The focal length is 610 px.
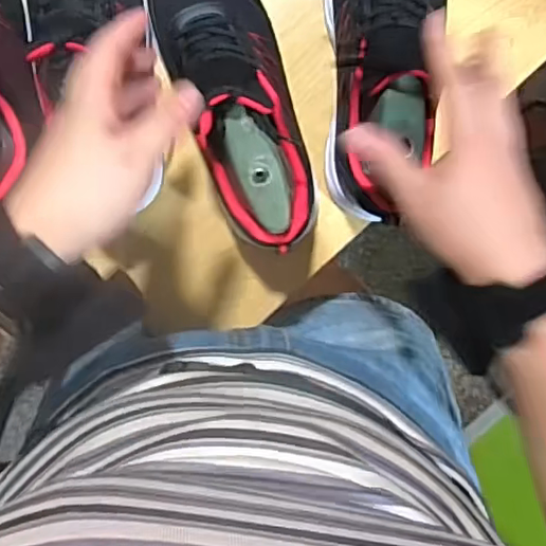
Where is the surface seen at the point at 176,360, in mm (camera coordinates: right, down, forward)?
(-63, 51, 401)

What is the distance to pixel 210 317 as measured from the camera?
1.805ft

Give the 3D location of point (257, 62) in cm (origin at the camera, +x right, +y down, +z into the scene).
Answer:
(-1.2, -16.2, 44.6)

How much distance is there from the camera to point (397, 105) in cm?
42.5

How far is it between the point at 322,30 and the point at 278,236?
0.195 metres

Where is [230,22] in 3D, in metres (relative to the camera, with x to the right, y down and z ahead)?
(-0.034, -0.198, 0.452)

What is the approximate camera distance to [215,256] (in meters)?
0.544

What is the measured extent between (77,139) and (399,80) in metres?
0.235

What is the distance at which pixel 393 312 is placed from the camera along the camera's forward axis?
0.626 meters

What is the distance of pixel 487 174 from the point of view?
0.373 metres

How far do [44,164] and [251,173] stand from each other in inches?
6.63

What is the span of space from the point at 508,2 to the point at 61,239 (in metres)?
0.444

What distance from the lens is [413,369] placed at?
0.542 meters

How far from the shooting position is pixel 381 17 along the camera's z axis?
1.425ft

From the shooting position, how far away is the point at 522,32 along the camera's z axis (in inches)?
20.54

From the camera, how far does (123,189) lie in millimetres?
301
